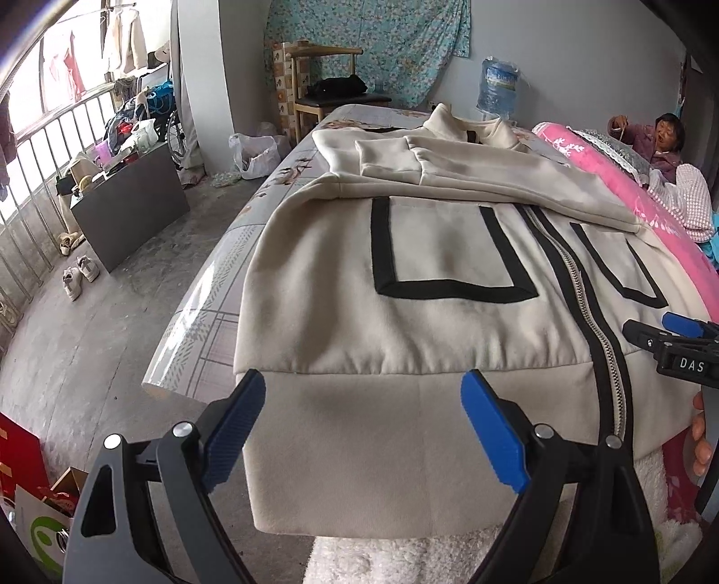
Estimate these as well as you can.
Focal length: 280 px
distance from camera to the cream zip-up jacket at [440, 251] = 200mm
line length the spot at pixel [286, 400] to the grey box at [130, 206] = 1356mm
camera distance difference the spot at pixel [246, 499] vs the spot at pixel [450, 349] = 328mm
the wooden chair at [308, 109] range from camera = 1085mm
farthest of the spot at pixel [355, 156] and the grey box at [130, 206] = The grey box at [130, 206]
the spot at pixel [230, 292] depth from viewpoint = 182mm
